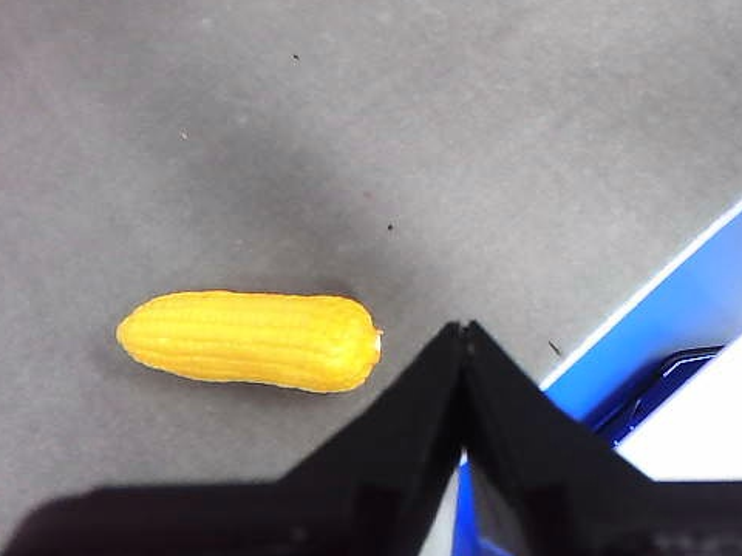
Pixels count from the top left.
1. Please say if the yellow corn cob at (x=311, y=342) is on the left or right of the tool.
Left.
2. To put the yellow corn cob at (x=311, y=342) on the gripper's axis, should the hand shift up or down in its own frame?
Down.
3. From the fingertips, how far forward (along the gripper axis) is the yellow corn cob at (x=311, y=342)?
18.7 centimeters.
